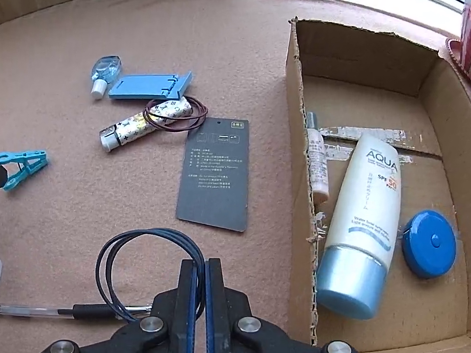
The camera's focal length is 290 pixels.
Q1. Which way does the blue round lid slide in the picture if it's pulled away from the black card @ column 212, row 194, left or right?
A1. right

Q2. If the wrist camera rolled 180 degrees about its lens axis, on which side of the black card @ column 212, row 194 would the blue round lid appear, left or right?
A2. left

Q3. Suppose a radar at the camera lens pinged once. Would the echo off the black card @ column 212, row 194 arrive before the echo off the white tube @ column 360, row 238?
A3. no

